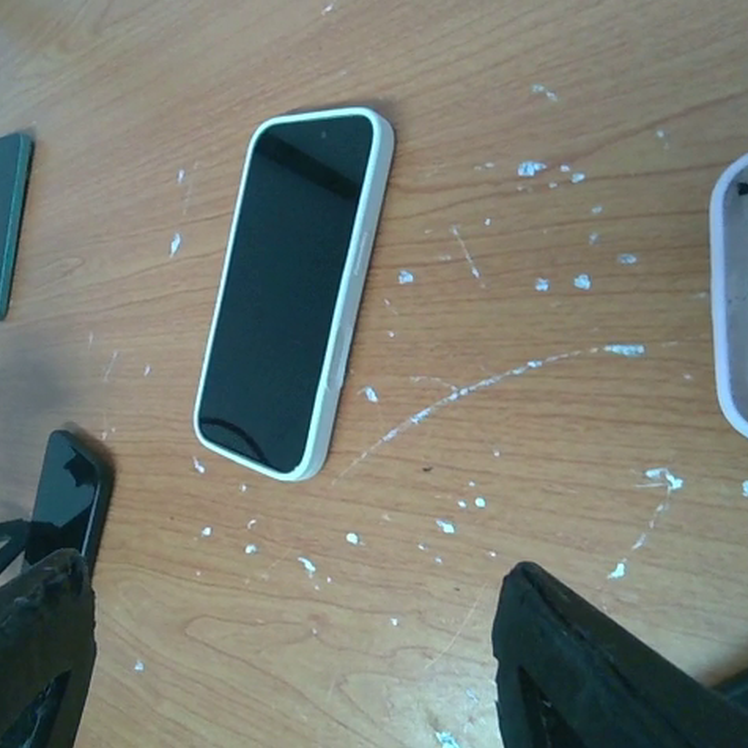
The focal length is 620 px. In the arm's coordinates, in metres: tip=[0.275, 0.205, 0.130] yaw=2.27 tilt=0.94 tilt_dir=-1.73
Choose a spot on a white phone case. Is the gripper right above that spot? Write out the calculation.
White phone case: at (381, 145)
Going straight down, the gripper lands at: (574, 530)
Error right in the picture ≈ -0.054 m
Error up in the picture ≈ 0.139 m
Picture right, in the arm's axes = (cos(yaw), sin(yaw)) = (cos(2.27), sin(2.27)) = (-0.644, 0.765)
Picture up, in the arm's axes = (-sin(yaw), cos(yaw)) = (-0.765, -0.644)
Move = error right * picture right + error up * picture up = -0.054 * (-0.644, 0.765) + 0.139 * (-0.765, -0.644) = (-0.072, -0.131) m
New position = tip + move = (0.275, 0.205) + (-0.072, -0.131) = (0.203, 0.074) m
Length of the move = sqrt((-0.072)^2 + (-0.131)^2) = 0.149 m
Lined up (within 0.02 m)? 0.149 >= 0.02, so no
